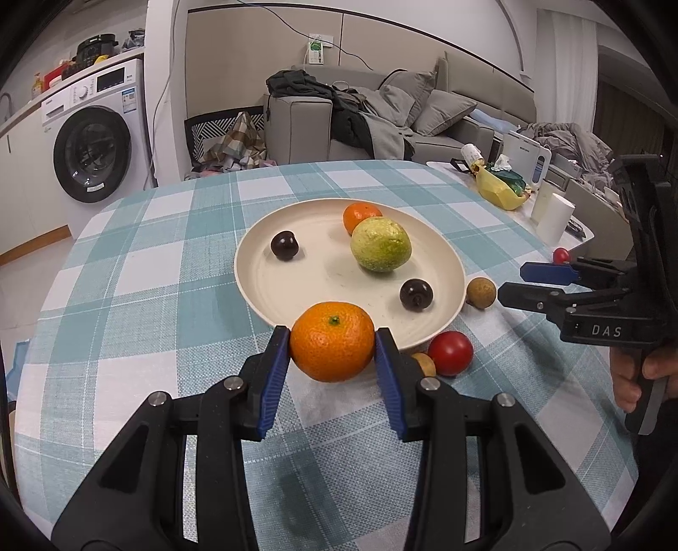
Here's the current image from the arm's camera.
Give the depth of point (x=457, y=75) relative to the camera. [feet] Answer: 5.3 feet
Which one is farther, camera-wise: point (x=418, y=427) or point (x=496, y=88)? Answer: Point (x=496, y=88)
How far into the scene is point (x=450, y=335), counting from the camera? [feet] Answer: 0.6 feet
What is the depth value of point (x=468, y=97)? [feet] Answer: 5.9 feet
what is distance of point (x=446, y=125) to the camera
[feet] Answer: 4.7 feet
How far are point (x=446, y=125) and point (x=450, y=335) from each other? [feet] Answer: 5.7 feet
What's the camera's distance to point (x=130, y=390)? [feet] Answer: 0.5 feet
